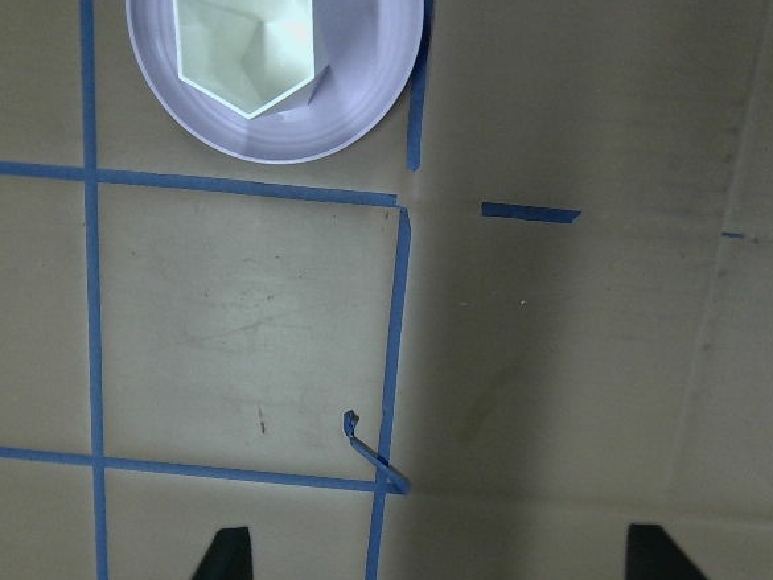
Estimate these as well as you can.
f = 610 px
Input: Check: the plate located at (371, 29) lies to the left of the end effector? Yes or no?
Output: Yes.
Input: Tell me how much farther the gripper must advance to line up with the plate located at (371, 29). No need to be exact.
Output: About 29 cm, forward only.
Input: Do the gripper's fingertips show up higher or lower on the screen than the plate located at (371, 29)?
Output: In the image, the gripper's fingertips appear lower than the plate located at (371, 29).
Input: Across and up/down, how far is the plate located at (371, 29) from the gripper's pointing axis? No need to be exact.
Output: It's 3 cm to the left and 23 cm up in the gripper's frame.
